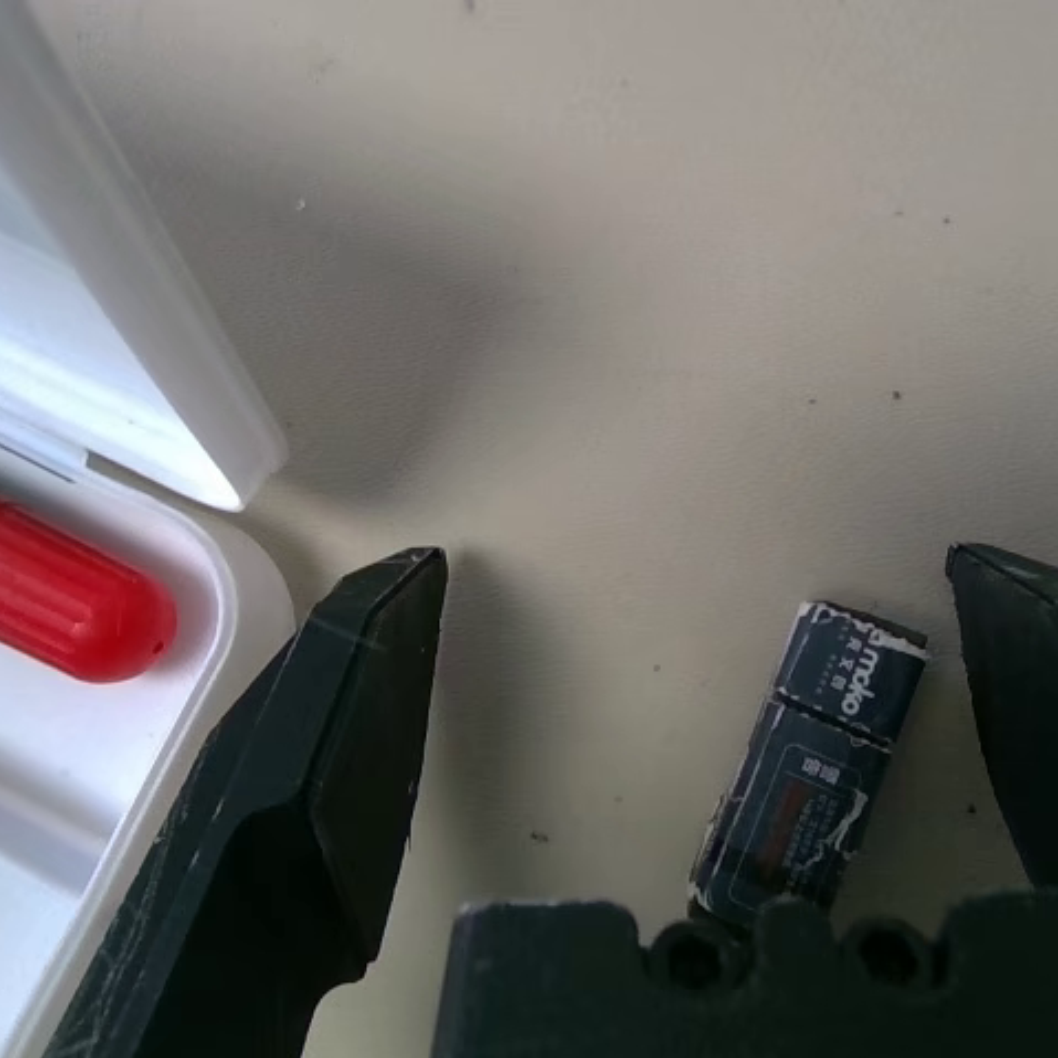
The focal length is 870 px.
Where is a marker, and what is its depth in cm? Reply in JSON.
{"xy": [14, 579], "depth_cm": 11.5}
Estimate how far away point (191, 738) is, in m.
0.113
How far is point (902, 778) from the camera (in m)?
0.115
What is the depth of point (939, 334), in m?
0.121
